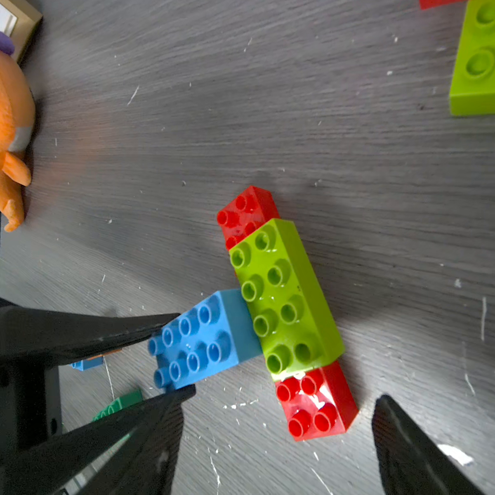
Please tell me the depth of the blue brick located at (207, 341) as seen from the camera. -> Approximately 136 mm.
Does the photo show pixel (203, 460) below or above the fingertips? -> Pixel (203, 460) appears below the fingertips in the photo.
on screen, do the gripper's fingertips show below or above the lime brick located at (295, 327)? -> In the image, the gripper's fingertips are below the lime brick located at (295, 327).
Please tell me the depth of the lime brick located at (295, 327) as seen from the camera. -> Approximately 127 mm.
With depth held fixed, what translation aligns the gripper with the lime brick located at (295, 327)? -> 5 mm to the right and 1 mm up, roughly.
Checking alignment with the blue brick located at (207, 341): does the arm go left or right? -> For the blue brick located at (207, 341), it's left.
